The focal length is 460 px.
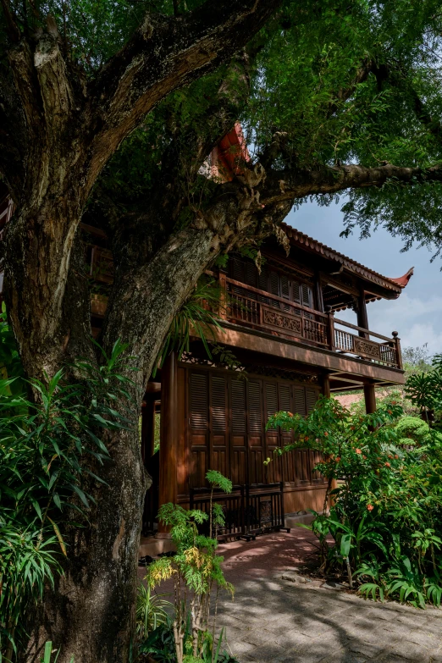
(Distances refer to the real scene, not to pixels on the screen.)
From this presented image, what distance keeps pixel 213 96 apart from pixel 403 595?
525 centimetres

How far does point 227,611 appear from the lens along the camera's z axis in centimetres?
435

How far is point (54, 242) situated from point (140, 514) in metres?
1.71

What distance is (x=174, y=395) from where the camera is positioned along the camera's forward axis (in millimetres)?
8078

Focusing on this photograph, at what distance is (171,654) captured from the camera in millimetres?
2775

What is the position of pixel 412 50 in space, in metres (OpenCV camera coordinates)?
(3.16, -4.63, 7.64)

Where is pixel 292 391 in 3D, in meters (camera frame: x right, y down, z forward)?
(1.78, 1.50, 11.55)

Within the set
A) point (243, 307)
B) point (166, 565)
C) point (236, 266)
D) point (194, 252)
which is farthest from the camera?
point (236, 266)

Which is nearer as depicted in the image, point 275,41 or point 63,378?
point 63,378

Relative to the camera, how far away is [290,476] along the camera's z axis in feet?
36.1

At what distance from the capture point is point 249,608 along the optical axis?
449 cm

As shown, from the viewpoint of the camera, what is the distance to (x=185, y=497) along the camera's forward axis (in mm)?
8078

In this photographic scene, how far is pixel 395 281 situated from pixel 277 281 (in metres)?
4.57

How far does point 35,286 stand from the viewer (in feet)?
8.93

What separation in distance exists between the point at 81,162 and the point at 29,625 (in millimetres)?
2596

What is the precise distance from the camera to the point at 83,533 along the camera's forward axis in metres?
2.58

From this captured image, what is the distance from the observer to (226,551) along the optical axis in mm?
7434

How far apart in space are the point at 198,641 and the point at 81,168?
9.43 ft

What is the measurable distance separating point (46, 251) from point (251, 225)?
7.60 ft

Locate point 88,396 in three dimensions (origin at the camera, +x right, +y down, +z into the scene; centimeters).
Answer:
(-78, 38, 274)

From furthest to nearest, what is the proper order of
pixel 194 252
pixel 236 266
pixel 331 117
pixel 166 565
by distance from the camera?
pixel 236 266
pixel 331 117
pixel 194 252
pixel 166 565

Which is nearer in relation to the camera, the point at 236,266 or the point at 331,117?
the point at 331,117

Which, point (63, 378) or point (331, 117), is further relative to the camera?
point (331, 117)
